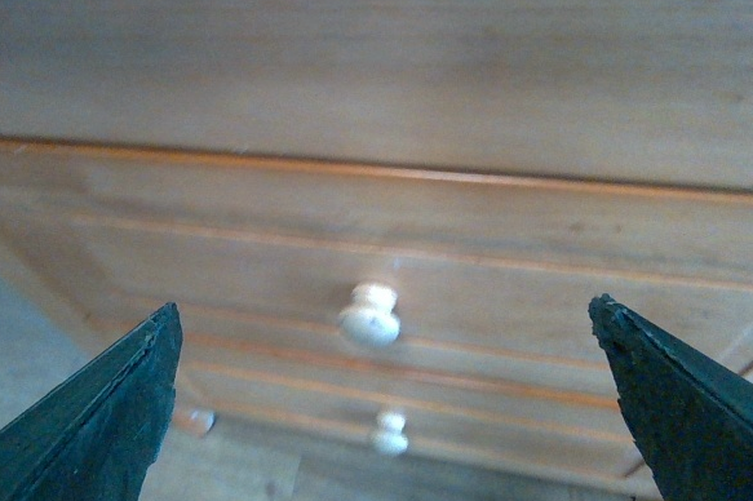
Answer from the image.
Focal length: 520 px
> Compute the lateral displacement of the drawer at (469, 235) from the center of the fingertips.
Right 0.034 m
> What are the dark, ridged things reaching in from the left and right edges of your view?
They are the fingers of your own gripper.
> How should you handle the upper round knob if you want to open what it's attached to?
Grip it firmly between both fingers and pull it straight out, slowly and steadily.
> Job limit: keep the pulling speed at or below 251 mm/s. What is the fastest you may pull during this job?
251 mm/s
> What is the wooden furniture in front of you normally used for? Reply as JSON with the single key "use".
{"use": "storing things"}
